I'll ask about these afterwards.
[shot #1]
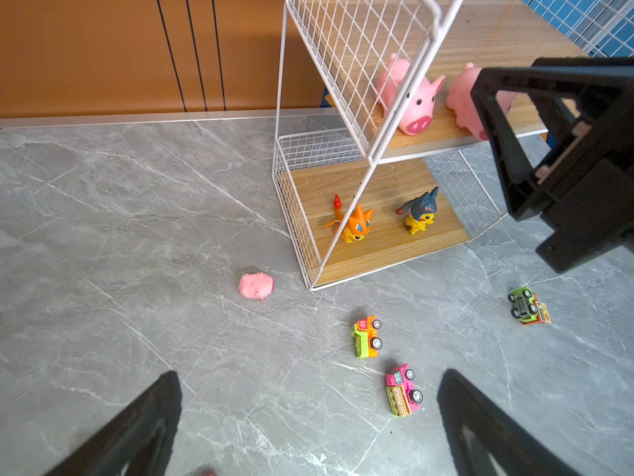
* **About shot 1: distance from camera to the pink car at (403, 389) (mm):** 320
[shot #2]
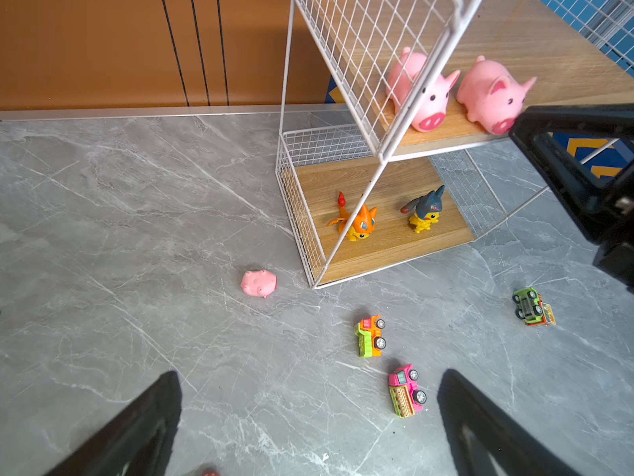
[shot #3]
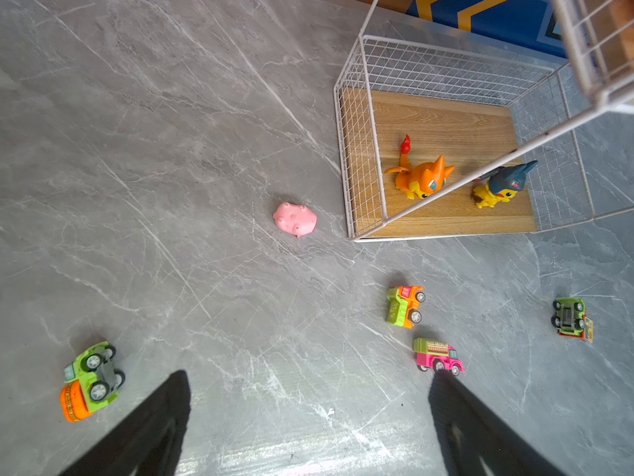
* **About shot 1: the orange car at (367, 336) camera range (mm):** 339
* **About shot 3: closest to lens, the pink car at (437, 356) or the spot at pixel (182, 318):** spot at pixel (182, 318)
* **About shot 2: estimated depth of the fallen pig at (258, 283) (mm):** 334
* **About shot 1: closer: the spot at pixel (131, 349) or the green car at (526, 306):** spot at pixel (131, 349)
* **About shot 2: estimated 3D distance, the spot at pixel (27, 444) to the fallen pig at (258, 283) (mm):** 255
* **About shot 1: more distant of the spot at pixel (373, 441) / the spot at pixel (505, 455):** spot at pixel (373, 441)
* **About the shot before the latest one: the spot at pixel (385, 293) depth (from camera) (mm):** 394
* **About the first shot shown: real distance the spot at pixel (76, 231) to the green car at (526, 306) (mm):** 650
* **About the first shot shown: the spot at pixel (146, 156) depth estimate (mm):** 420
